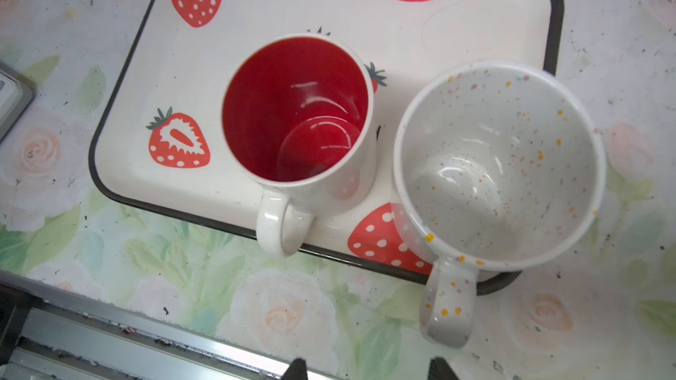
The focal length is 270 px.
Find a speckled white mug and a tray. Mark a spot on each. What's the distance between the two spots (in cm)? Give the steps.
Speckled white mug: at (500, 154), depth ≈ 17.6 cm
Tray: at (487, 14), depth ≈ 23.4 cm
Gap in the image plane ≈ 13.0 cm
Depth gap = 23.4 - 17.6 = 5.8 cm
Distance = sqrt(gap in the image plane^2 + depth gap^2) = sqrt(13.0^2 + 5.8^2) = 14.2 cm
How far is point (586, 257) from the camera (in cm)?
20.0
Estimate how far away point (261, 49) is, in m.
0.15
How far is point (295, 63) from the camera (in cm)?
16.3
